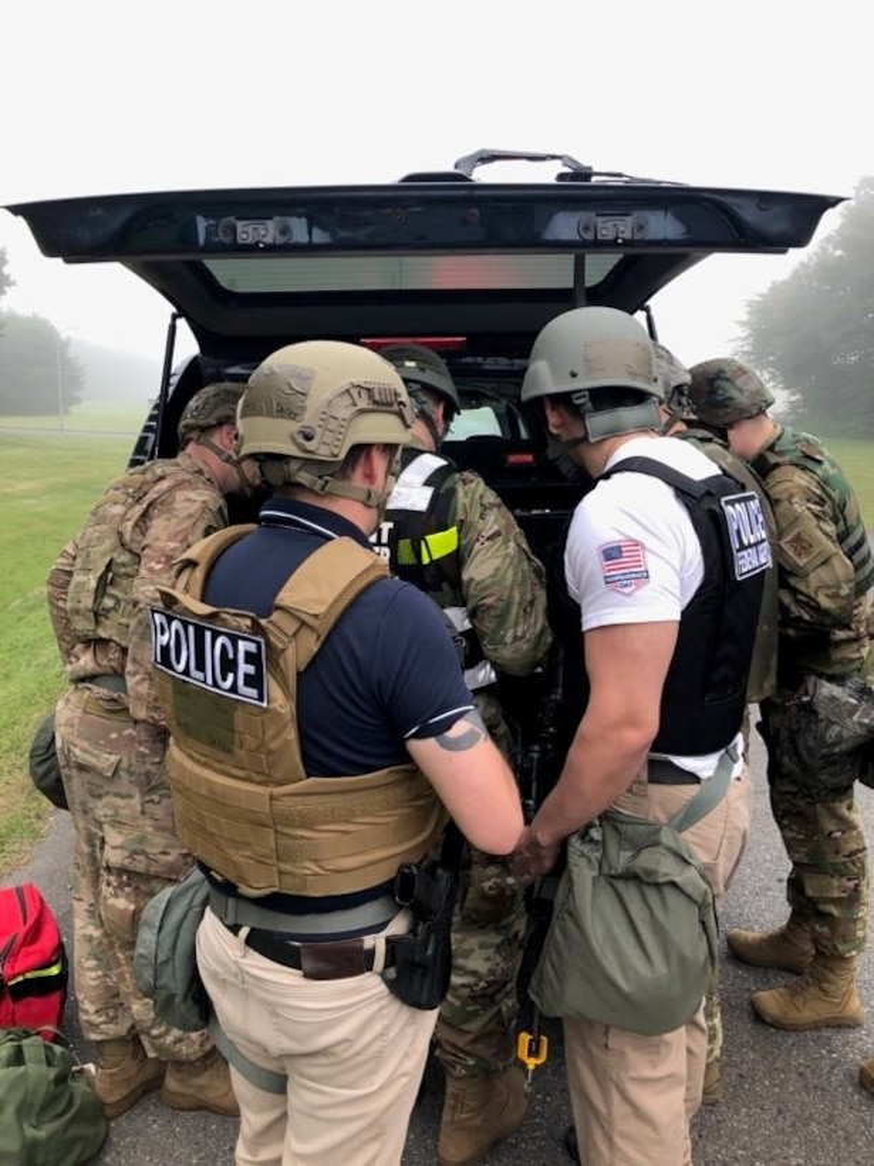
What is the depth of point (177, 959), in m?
1.698
